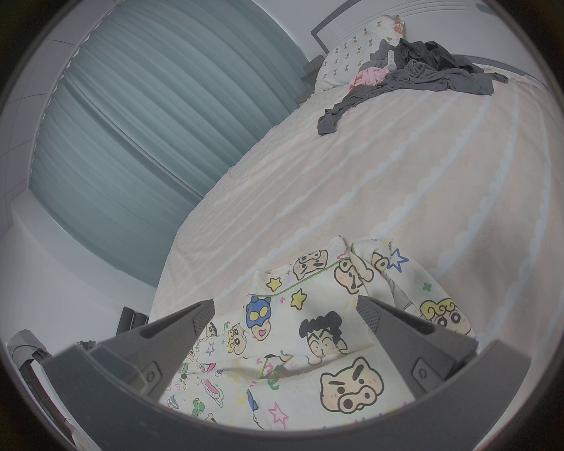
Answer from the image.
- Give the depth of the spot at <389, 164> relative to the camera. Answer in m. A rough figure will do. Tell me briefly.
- Close to 0.20 m.
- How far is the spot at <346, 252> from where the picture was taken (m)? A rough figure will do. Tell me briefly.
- That's 0.17 m.
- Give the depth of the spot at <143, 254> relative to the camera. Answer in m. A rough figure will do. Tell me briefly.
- Roughly 1.48 m from the viewpoint.
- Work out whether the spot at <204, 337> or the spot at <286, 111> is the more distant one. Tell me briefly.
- I'd go with the spot at <286, 111>.
